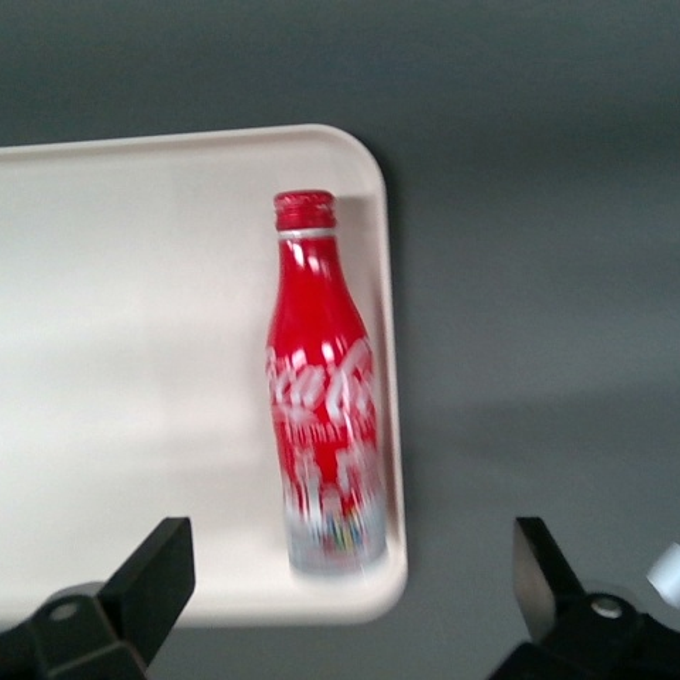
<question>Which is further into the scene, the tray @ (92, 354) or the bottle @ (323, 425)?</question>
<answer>the tray</answer>
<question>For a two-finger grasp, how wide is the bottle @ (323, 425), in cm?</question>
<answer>~5.2 centimetres</answer>
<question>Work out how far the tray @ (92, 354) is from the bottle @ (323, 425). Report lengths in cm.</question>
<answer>~14.6 centimetres</answer>
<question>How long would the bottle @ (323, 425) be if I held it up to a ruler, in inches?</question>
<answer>~7.3 inches</answer>
